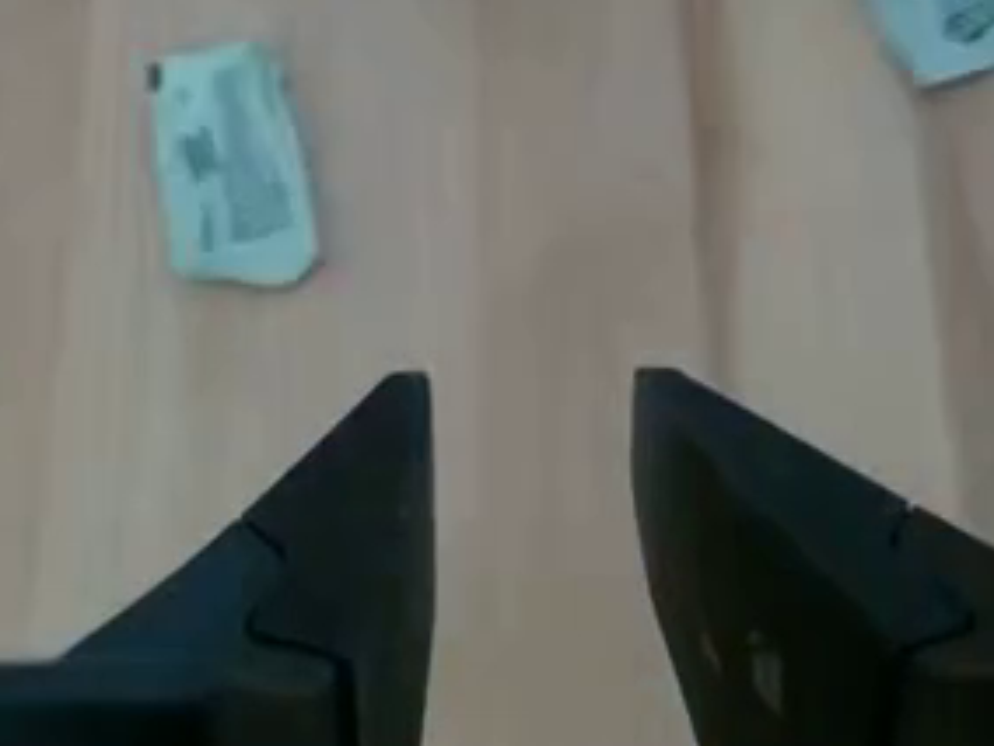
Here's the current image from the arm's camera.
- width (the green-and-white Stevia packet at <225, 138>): 3.4 cm.
